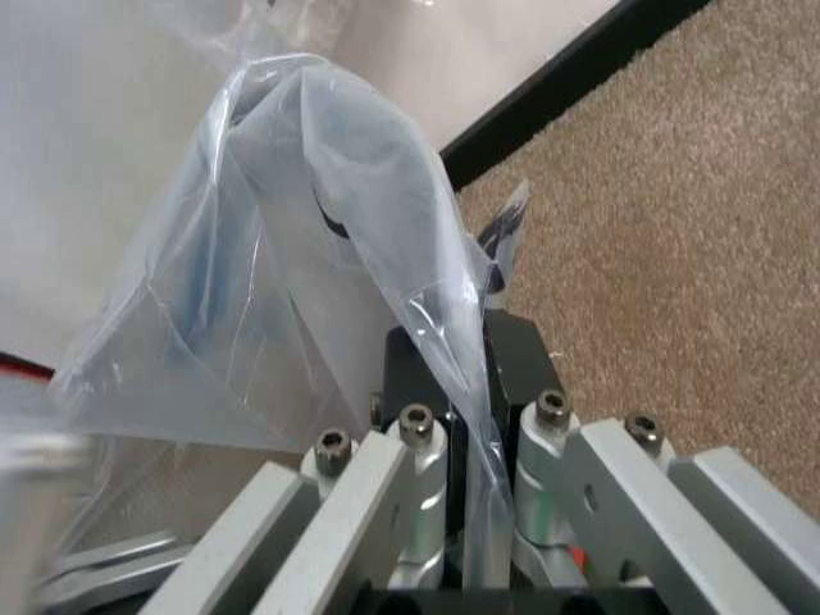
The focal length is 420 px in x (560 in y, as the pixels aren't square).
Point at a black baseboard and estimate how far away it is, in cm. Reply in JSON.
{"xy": [633, 24], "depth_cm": 37.7}
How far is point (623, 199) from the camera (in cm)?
37.1
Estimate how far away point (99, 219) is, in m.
0.502
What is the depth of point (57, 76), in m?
0.383
